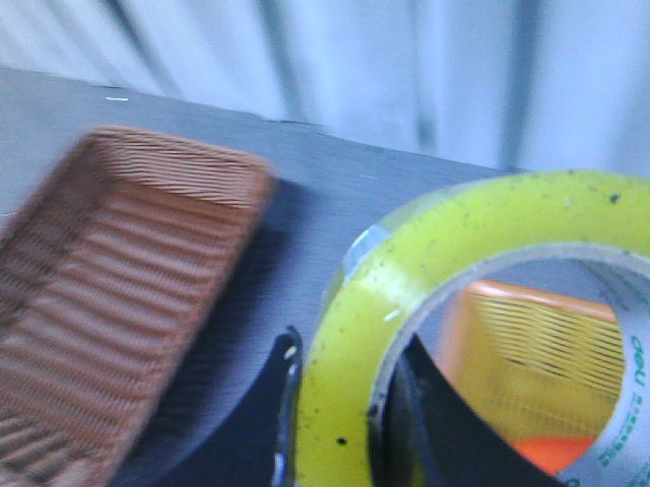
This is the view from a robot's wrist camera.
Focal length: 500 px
1. what depth is the point at [488, 302] at
Somewhere near 38.2 cm.
2. What depth would a depth sensor at the camera report for the point at [84, 61]?
It's 68.3 cm away.
3. Which one is less deep in the scene, the point at [594, 122] or the point at [5, 39]?
It looks like the point at [594, 122] is nearer.
